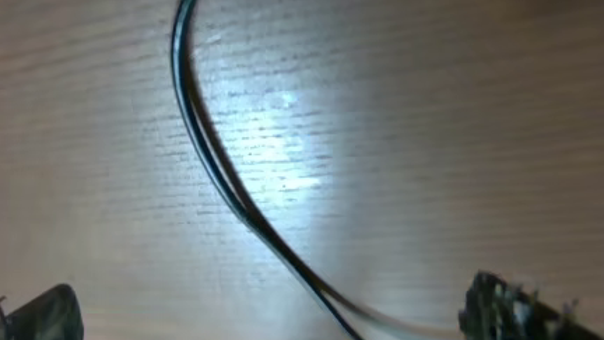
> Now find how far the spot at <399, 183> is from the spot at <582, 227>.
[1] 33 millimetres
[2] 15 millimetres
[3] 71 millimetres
3
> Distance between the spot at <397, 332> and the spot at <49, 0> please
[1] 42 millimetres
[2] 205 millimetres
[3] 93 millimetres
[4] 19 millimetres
2
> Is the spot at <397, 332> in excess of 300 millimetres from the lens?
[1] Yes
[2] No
2
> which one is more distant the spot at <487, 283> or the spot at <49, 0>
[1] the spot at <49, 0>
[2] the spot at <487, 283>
1
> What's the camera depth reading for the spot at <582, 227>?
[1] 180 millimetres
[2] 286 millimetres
1
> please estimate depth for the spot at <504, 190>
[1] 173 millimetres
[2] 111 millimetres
1
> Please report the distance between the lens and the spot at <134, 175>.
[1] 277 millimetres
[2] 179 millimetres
2
